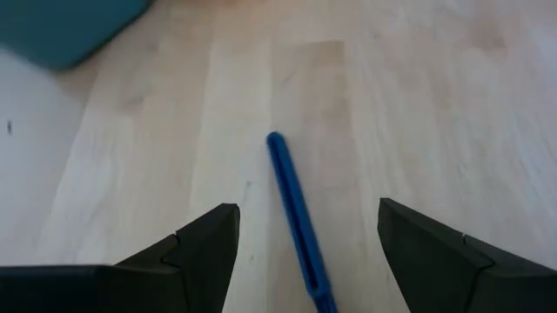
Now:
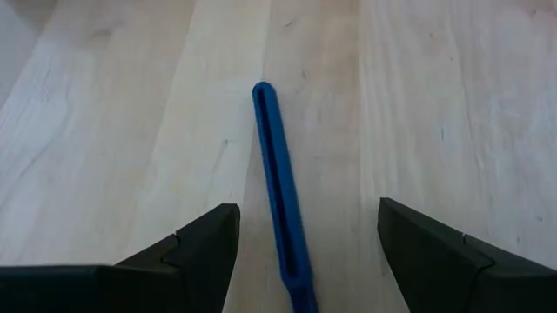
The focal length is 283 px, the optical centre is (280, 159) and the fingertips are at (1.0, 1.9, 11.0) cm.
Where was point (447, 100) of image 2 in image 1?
[426, 131]
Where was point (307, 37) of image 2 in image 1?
[303, 90]
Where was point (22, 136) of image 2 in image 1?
[81, 195]
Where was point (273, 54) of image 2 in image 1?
[277, 106]
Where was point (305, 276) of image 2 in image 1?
[324, 285]
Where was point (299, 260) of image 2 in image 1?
[318, 271]
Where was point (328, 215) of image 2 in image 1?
[338, 234]
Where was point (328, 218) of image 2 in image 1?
[339, 236]
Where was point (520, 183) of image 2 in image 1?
[489, 192]
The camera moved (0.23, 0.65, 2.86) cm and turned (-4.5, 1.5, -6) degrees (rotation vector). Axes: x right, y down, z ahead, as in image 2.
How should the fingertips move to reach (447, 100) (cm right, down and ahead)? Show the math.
Match in image 1: (426, 131)
Lens distortion: small
Without the rotation = (426, 131) rotated by (4.5, -1.5, 6) degrees = (421, 124)
Disparity in x = 421 - 447 = -26 px
Pixels from centre = 421 - 280 = 141 px
Depth = (focal length · move right - pixels from centre · move ahead) / disparity = (283 · 0.23 - 141 · 2.86) / (-26) = (65.09 - 403.26) / (-26) = -338.17 / (-26) = 13.0 cm
Right of the camera ≈ 7.8 cm
Down from the camera ≈ -2.8 cm
Offset = (right, down, depth) - fingertips = (7.8, -2.8, 13.0) - (1.0, 1.9, 11.0) = (6.8, -4.7, 2.0) cm
Is that point where the fingertips would close? no
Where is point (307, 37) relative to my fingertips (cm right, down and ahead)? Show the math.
Match in image 1: (303, 90)
Lens distortion: small
Without the rotation = (303, 90) rotated by (4.5, -1.5, 6) degrees = (304, 69)
Disparity in y = 69 - 37 = 32 px
Pixels from centre = 69 - 159 = -90 px
Depth = (focal length · move down - pixels from centre · move ahead) / disparity = (283 · 0.65 - (-90) · 2.86) / 32 = (183.95 - (-257.4)) / 32 = 441.35 / 32 = 13.8 cm
Right of the camera = (x - centre x) · depth / focal length = (307 - 280) · 13.8 / 283 = 1.3 cm
Down from the camera = (y - centre y) · depth / focal length = (37 - 159) · 13.8 / 283 = -5.9 cm
Offset = (right, down, depth) - fingertips = (1.3, -5.9, 13.8) - (1.0, 1.9, 11.0) = (0.3, -7.8, 2.8) cm
Is that point where the fingertips would close? no
